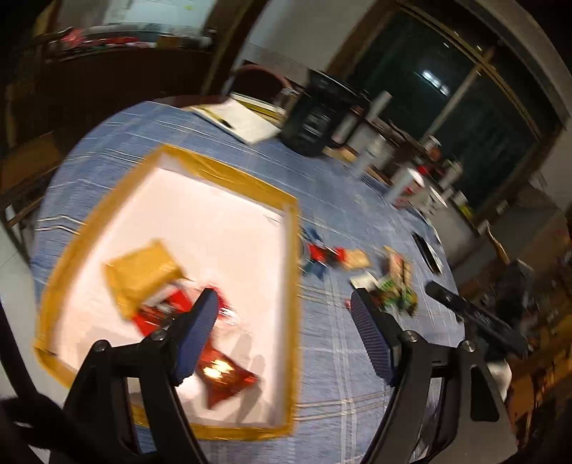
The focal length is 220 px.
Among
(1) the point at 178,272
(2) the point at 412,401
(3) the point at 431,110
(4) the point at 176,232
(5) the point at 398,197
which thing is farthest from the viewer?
(3) the point at 431,110

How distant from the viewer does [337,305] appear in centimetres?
29.8

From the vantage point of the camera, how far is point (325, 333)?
0.844ft

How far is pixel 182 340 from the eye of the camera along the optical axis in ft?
0.234

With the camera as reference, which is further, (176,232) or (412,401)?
(176,232)

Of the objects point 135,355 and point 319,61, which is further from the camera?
point 319,61

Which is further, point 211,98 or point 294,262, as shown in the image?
point 211,98

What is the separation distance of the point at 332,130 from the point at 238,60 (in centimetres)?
157.2

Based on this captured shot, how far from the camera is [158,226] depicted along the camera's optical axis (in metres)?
0.234

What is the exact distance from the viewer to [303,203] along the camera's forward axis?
41.9 centimetres

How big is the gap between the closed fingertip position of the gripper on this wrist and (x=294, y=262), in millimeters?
133

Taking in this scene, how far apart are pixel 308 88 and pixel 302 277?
481 mm

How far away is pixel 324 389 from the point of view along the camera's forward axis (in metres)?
0.204

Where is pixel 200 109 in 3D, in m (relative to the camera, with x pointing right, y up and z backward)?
(-0.219, 0.330, -0.477)

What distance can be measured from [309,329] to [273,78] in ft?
5.773

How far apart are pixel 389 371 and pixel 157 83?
158.8 centimetres

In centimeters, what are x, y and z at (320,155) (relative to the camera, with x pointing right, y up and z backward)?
(11.1, 24.0, -62.4)

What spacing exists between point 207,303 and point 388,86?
1.867 metres

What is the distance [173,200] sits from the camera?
0.270 metres

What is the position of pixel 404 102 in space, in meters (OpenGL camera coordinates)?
(0.930, 1.023, -1.272)

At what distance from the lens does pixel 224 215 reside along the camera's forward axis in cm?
30.0

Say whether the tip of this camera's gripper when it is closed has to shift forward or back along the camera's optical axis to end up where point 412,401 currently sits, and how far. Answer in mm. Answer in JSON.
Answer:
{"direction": "back", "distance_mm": 88}

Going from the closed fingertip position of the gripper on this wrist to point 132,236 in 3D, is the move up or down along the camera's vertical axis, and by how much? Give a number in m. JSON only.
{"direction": "up", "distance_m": 0.033}

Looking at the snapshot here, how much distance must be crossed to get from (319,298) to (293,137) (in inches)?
17.31

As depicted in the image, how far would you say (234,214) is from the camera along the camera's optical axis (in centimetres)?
30.9

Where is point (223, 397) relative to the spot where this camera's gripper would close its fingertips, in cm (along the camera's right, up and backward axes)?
(-4.9, -9.8, -0.8)

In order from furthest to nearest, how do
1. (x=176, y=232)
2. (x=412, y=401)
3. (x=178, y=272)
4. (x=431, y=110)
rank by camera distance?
(x=431, y=110)
(x=176, y=232)
(x=178, y=272)
(x=412, y=401)
